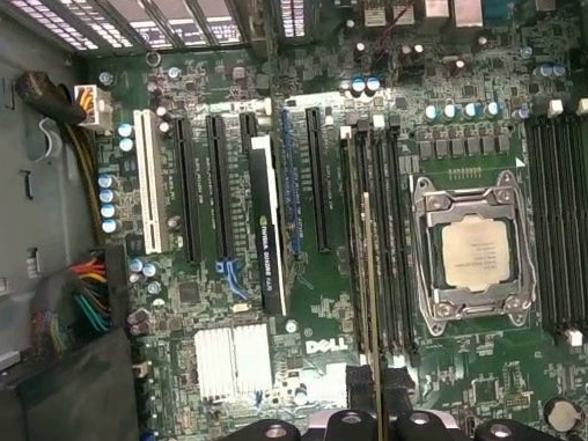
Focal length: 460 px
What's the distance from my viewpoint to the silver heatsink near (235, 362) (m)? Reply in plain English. The z-distance from the camera to the silver heatsink near (235, 362) is 0.279 m.
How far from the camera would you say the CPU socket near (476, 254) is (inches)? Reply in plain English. The z-distance from the camera to the CPU socket near (476, 254) is 11.5 in.
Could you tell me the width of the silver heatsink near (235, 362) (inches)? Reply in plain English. The width across the silver heatsink near (235, 362) works out to 1.7 in.
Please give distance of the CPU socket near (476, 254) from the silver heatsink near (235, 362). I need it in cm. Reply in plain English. The straight-line distance between the CPU socket near (476, 254) and the silver heatsink near (235, 362) is 16.5 cm.
